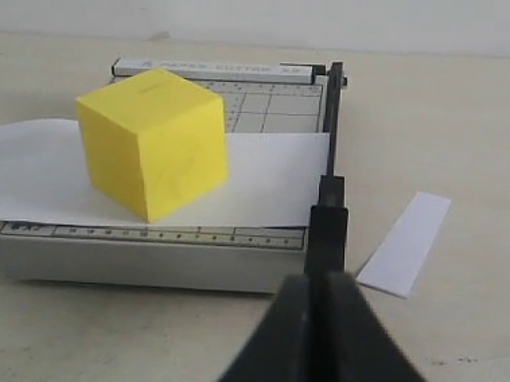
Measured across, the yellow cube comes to 86 mm.
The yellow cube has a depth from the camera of 359 mm.
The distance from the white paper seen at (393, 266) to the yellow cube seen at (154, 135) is 166 mm.
